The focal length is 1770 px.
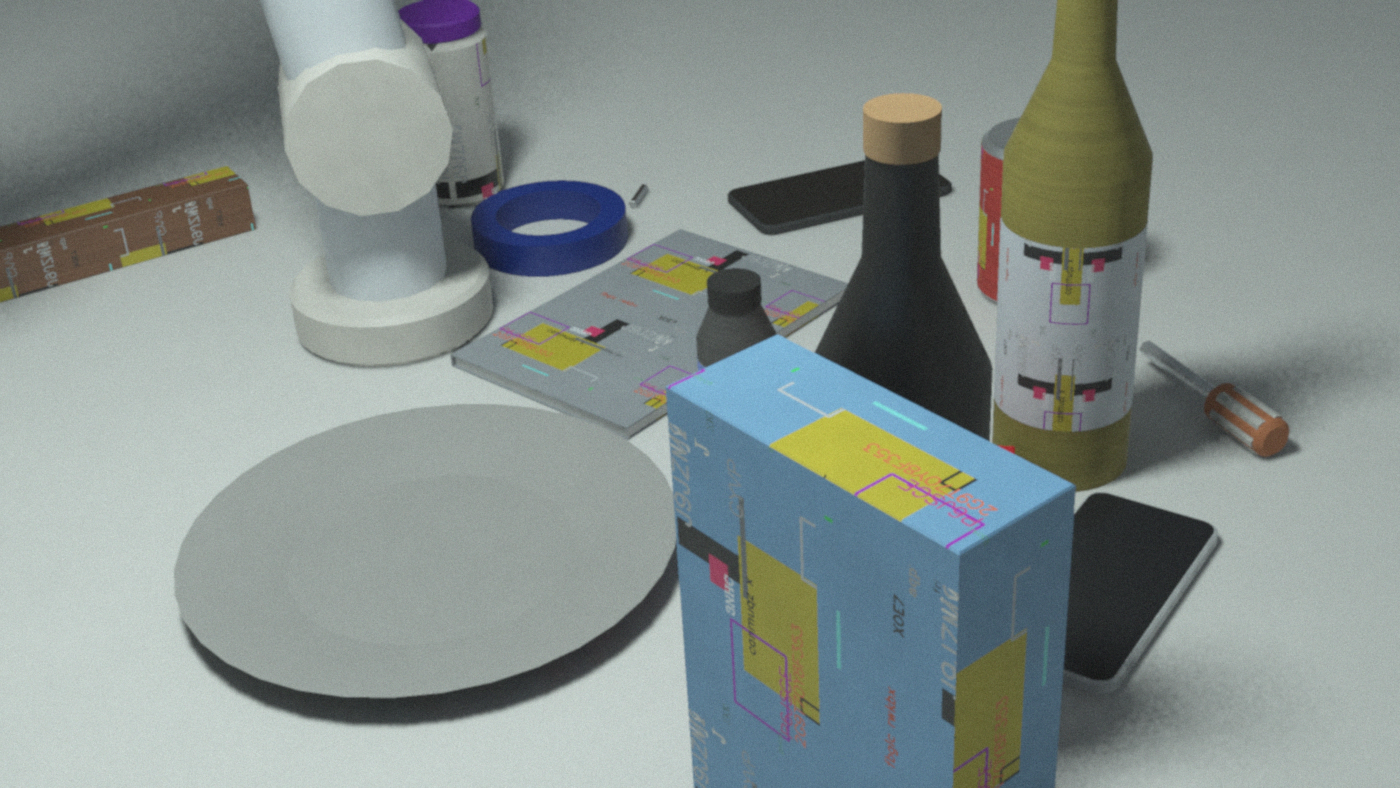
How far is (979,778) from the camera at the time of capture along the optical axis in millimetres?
640

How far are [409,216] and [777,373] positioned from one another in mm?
500

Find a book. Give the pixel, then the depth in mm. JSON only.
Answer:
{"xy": [634, 331], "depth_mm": 1144}

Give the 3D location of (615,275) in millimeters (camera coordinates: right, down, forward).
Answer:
(-58, -81, 1215)

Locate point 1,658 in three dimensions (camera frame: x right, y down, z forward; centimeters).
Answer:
(-35.5, 13.4, 89.9)

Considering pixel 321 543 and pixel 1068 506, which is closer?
pixel 1068 506

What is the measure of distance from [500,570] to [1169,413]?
40.6 centimetres

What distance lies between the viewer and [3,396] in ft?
3.713

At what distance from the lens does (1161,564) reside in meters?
0.904

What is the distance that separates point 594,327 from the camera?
115.2 cm

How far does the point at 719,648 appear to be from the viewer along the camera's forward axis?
72.3 centimetres

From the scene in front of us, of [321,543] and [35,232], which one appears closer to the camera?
[321,543]

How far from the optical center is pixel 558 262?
1234mm

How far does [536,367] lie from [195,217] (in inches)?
13.68

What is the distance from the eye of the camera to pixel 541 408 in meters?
1.085

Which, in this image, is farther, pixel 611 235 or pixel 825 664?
pixel 611 235

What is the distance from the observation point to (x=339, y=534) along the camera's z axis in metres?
0.972

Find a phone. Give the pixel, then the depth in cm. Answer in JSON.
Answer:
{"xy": [806, 199], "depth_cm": 130.8}

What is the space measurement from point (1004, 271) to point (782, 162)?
47.5cm
